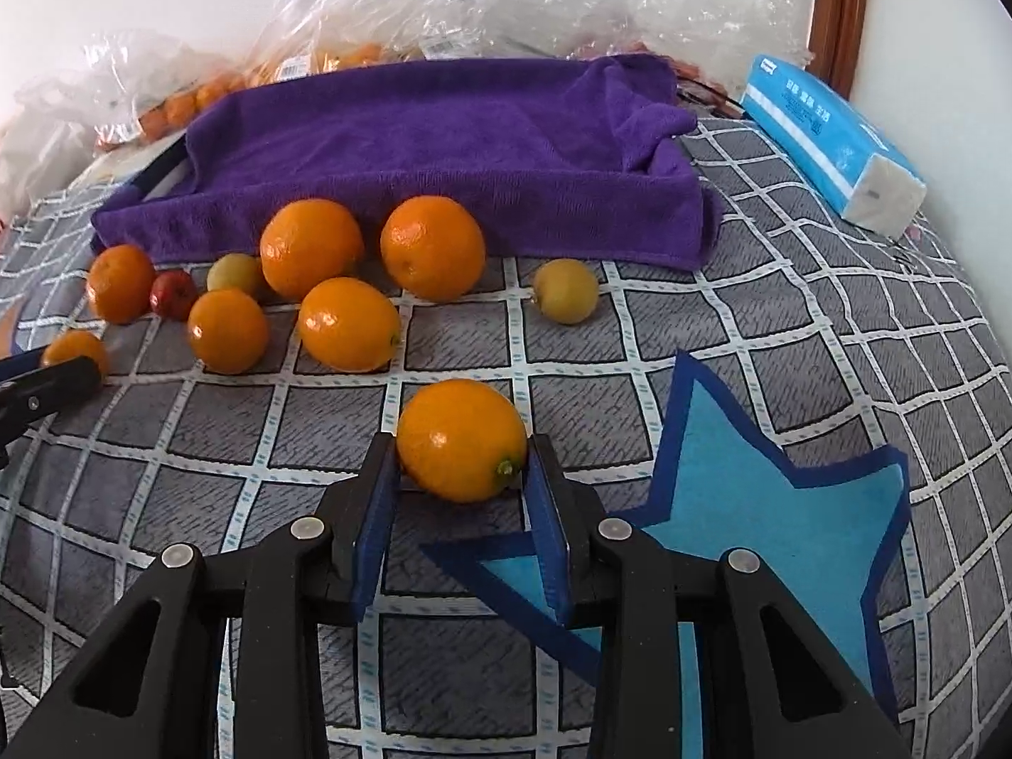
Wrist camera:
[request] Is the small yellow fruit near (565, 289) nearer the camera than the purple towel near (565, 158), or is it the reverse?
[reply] In the comparison between the small yellow fruit near (565, 289) and the purple towel near (565, 158), the closer to the camera is the small yellow fruit.
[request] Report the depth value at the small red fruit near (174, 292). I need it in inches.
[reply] The estimated depth of the small red fruit near (174, 292) from the camera is 6.6 in.
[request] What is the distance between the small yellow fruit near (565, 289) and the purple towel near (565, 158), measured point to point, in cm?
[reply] distance from the small yellow fruit near (565, 289) to the purple towel near (565, 158) is roughly 11.2 cm
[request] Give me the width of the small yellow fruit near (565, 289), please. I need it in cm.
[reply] The small yellow fruit near (565, 289) is roughly 2.3 cm across.
